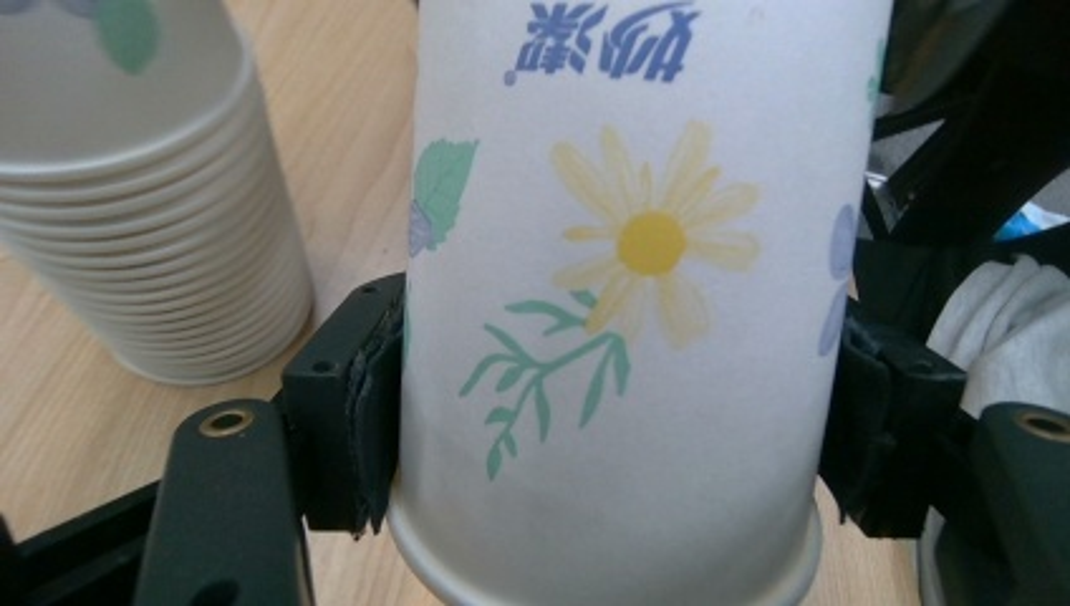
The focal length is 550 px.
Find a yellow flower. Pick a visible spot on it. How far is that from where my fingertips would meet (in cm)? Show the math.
Where the fingertips would meet: at (581, 339), depth ≈ 11.4 cm
Yellow flower: at (649, 241), depth ≈ 5.9 cm
Ahead = object depth - fingertip depth = 5.9 - 11.4 = -5.5 cm
Right of the fingertips ≈ 0.3 cm
Down from the fingertips ≈ -1.4 cm
Distance = √(ahead² + right² + down²) = √((-5.5)² + 0.3² + (-1.4)²) = 5.7 cm
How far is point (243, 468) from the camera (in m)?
0.060
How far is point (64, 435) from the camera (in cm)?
17.4
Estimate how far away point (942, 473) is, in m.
0.070
